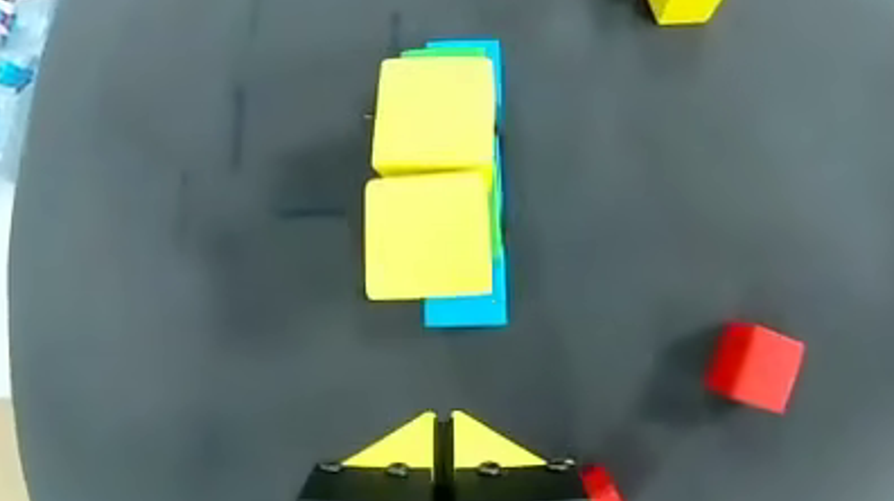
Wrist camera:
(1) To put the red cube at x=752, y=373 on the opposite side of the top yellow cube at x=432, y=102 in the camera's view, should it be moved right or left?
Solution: left
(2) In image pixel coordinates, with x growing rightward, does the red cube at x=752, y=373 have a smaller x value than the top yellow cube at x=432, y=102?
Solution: no
